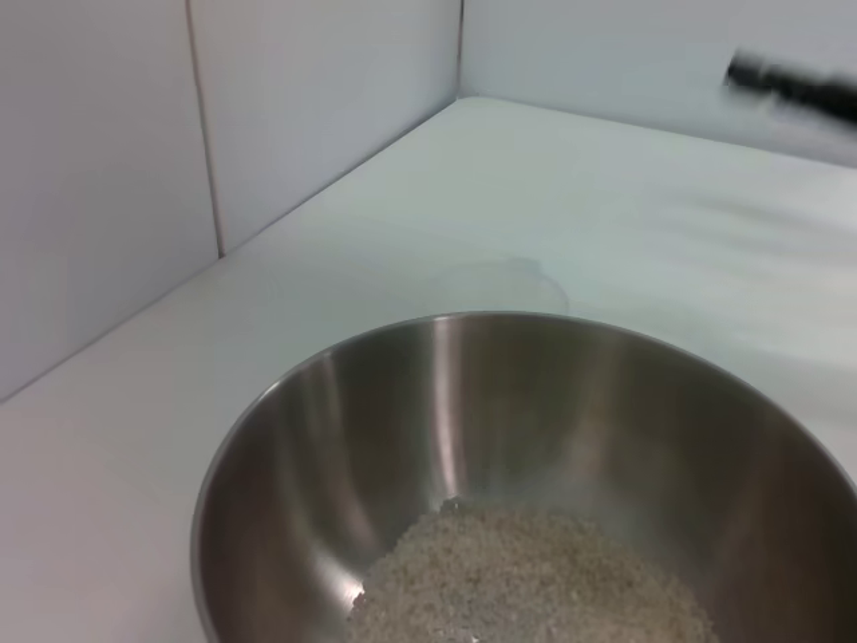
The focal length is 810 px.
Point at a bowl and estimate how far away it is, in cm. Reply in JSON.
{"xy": [599, 422], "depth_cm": 38.4}
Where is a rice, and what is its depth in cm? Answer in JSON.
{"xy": [477, 572], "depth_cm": 35.3}
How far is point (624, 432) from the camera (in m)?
0.379
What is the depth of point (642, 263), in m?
0.582
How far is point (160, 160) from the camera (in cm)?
49.3
